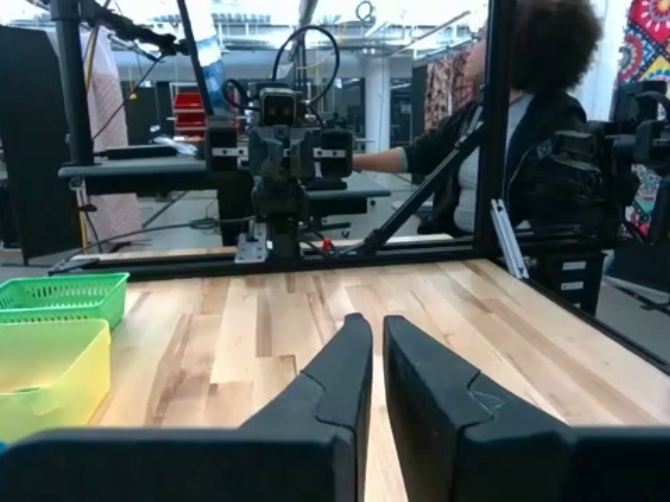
<question>For this image, determine the depth of point (39, 310). (Unit: inches) Leave out the unit.</question>
<answer>19.3</answer>
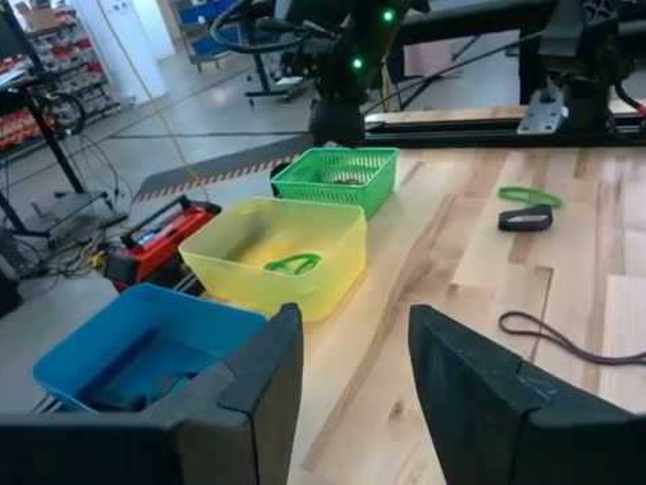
<question>For this image, determine the depth of point (2, 200). (Unit: inches) Leave out the unit.</question>
<answer>107.8</answer>
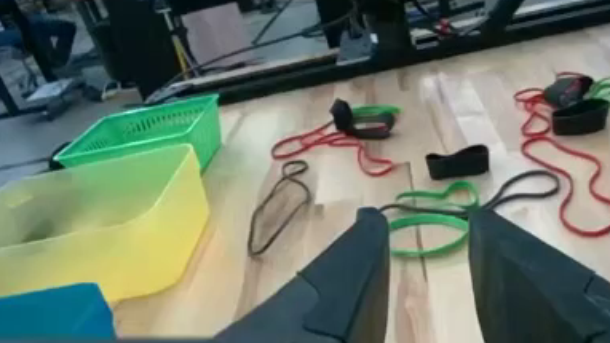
<question>For this image, determine the depth of point (577, 23). (Unit: inches) Leave out the unit.</question>
<answer>25.9</answer>
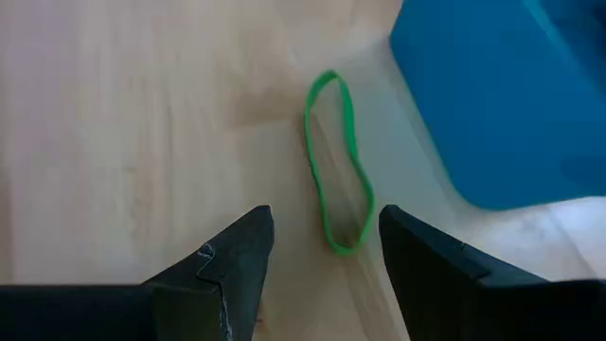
<question>For this image, determine the depth of point (119, 185). (Unit: inches) Leave out the unit.</question>
<answer>4.3</answer>
